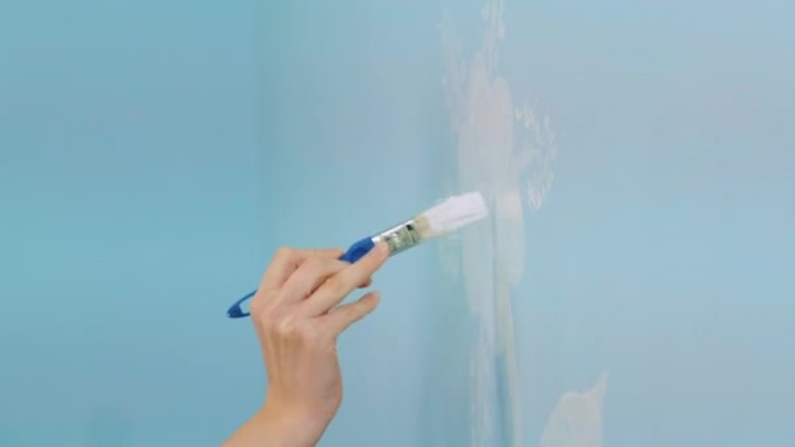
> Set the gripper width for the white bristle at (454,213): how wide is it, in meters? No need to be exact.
0.02 meters
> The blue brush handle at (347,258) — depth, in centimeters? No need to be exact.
106 centimeters
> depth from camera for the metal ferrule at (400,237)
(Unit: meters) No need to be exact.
1.04 meters
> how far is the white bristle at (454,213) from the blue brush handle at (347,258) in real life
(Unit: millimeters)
87 millimeters
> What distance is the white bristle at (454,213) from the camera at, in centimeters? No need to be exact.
104 centimeters
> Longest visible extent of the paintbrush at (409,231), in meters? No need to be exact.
0.20 meters
